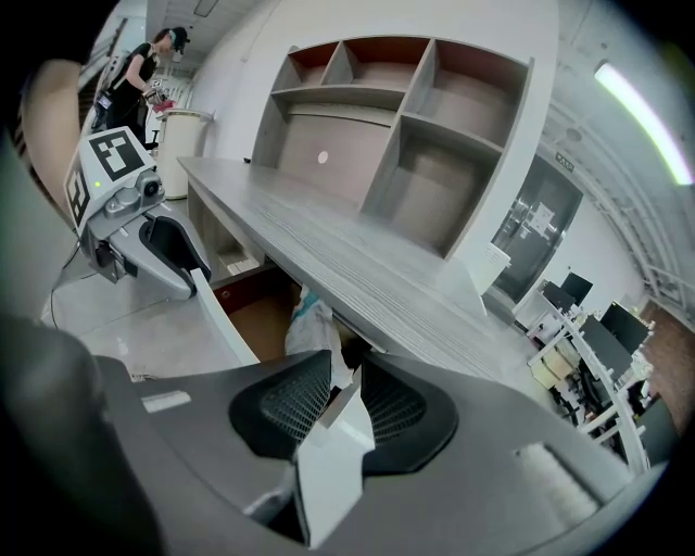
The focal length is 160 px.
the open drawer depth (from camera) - 0.204 metres.
